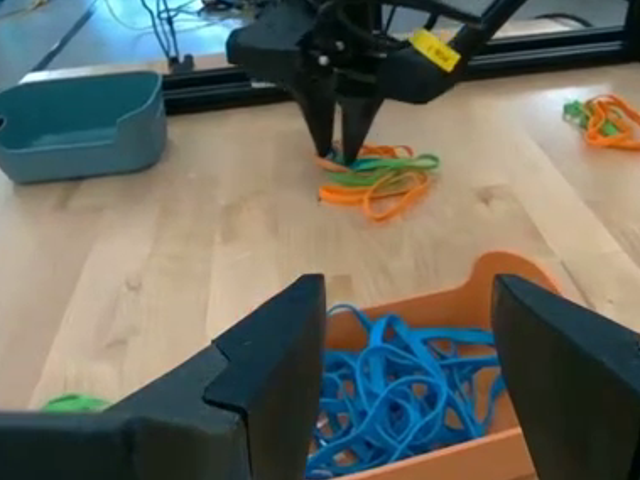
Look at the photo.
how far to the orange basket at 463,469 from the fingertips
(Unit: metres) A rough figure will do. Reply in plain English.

Straight-line range from the fingertips to the orange basket at 463,469: 0.13 metres.

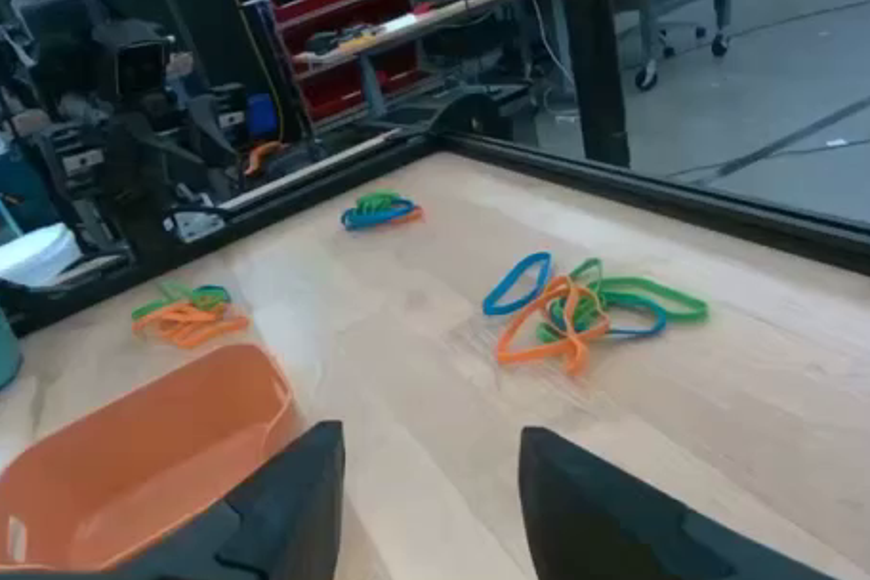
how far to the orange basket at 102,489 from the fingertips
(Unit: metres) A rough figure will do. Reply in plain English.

Straight-line range from the fingertips to the orange basket at 102,489: 0.31 metres.

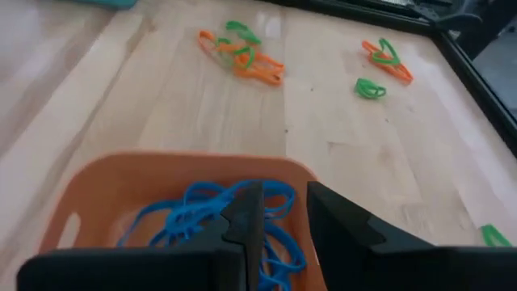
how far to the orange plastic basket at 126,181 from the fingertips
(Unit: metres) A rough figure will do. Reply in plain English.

Straight-line range from the fingertips to the orange plastic basket at 126,181: 0.12 metres.

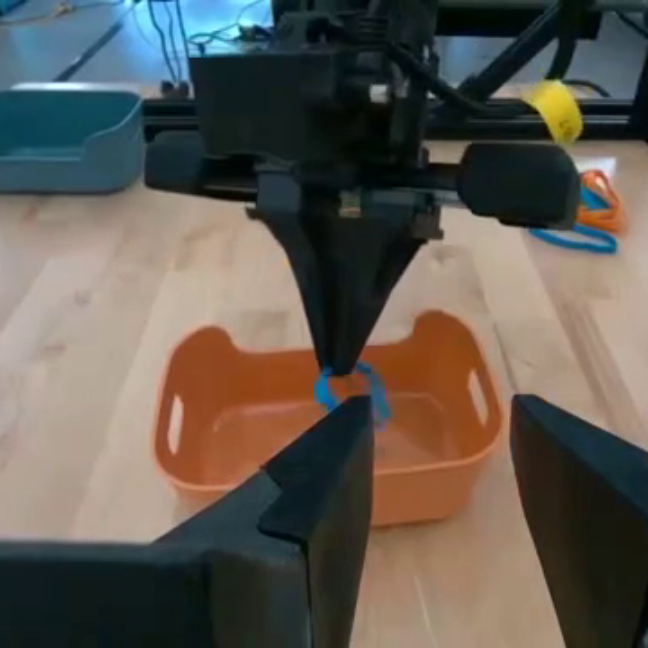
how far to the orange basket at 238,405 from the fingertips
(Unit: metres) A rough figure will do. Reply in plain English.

Straight-line range from the fingertips to the orange basket at 238,405: 0.24 metres.

